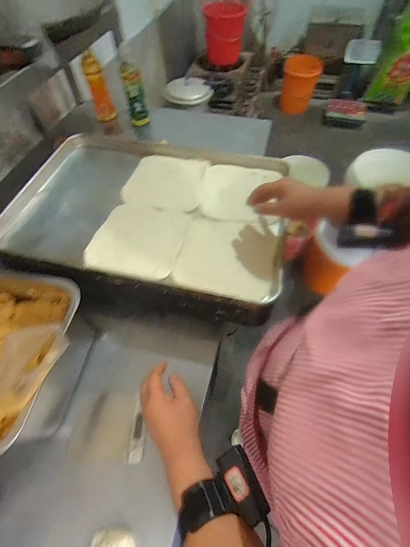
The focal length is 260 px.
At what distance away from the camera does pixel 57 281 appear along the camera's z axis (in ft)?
1.473

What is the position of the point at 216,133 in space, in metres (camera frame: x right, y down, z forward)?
(0.049, -0.580, 1.081)

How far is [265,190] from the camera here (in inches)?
18.26

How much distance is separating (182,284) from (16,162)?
2.798ft

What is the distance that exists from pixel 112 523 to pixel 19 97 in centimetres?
124.2

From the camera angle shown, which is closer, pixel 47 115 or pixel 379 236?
pixel 379 236

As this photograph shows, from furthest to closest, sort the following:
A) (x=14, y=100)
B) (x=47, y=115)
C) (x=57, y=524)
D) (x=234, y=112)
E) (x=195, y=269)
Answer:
(x=234, y=112), (x=47, y=115), (x=14, y=100), (x=57, y=524), (x=195, y=269)

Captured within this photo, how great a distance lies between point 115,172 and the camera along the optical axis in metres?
0.668

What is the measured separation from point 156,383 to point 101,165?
1.851ft

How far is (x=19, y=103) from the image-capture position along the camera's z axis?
33.17 inches

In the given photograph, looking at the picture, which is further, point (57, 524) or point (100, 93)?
point (100, 93)

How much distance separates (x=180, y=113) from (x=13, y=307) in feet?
2.987

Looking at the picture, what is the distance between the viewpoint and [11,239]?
54.3 cm

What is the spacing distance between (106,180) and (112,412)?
634 mm

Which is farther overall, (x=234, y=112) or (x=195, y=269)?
(x=234, y=112)

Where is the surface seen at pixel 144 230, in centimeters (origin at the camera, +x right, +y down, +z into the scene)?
(-13.1, -9.4, 56.4)

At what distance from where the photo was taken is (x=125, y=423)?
74.2 cm

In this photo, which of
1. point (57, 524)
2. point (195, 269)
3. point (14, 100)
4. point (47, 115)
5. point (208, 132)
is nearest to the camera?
point (195, 269)

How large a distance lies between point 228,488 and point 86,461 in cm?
54.9

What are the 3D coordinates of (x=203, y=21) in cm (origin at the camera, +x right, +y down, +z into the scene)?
(-0.9, -147.3, 152.2)

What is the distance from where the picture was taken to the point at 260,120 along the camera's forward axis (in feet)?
3.327

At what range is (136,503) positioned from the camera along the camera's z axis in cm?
67.4

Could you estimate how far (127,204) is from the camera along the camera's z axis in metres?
0.593
